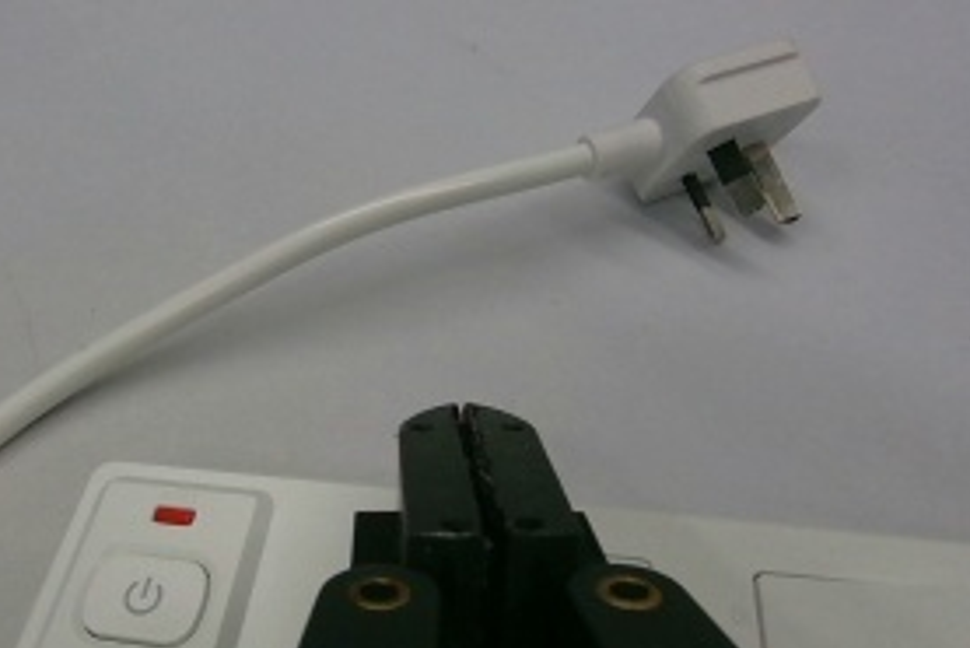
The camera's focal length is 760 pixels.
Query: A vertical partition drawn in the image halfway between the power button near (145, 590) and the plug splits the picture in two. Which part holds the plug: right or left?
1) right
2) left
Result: 1
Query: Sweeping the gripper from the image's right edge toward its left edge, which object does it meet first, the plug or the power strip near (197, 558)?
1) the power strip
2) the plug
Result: 2
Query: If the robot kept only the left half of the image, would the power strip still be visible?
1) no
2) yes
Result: 2
